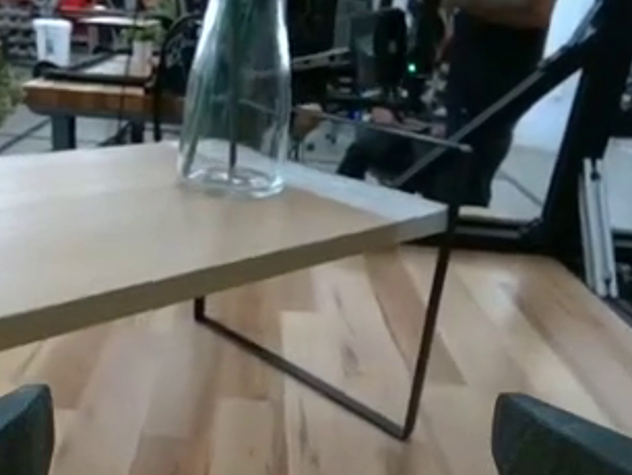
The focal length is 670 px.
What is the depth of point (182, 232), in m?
0.287
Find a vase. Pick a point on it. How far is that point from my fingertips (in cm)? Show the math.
Where the fingertips would meet: at (284, 425), depth ≈ 11.0 cm
Vase: at (240, 83), depth ≈ 33.8 cm
Ahead = object depth - fingertip depth = 33.8 - 11.0 = 22.8 cm
Right of the fingertips ≈ -0.1 cm
Down from the fingertips ≈ -13.3 cm
Total distance = √(ahead² + right² + down²) = √(22.8² + (-0.1)² + (-13.3)²) = 26.4 cm
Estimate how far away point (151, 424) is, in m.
0.411
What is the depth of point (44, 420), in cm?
10.2
